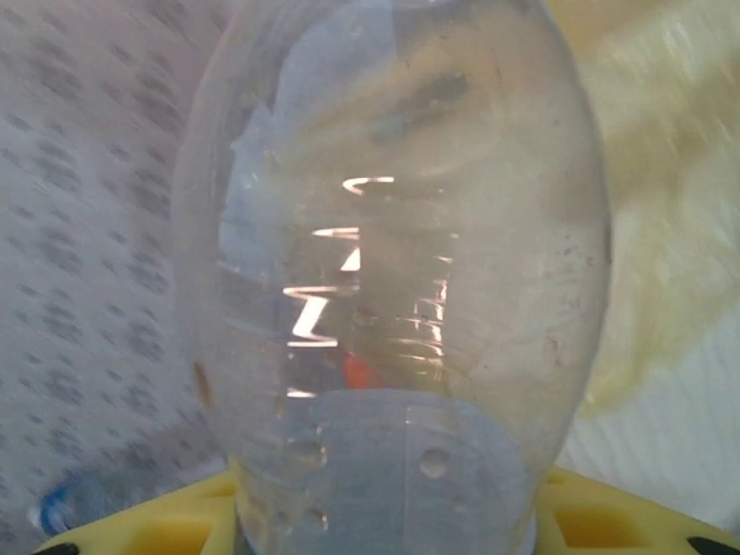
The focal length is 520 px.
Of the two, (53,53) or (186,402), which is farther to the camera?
(186,402)

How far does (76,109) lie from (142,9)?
0.11 m

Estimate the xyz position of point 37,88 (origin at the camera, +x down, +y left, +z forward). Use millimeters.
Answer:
(-168, 294, 461)

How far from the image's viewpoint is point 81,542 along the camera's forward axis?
0.209 ft

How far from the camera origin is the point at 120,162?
1.626 ft

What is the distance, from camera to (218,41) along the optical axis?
1.516 feet

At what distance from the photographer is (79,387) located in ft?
1.96

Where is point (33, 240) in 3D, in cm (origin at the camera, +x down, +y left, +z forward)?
(-3.6, 33.7, 51.9)

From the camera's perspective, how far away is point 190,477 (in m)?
0.62

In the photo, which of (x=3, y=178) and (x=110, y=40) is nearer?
(x=110, y=40)

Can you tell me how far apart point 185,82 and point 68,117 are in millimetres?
112

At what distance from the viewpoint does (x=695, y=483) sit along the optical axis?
0.28 metres

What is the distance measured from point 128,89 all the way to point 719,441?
0.52 meters

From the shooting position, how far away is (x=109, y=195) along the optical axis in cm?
50.8

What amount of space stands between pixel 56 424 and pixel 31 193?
287mm

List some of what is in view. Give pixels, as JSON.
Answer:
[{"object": "bottle", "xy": [391, 303]}, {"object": "bin wall", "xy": [704, 221]}]

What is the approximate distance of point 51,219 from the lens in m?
0.51

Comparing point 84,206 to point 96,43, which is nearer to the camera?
point 96,43
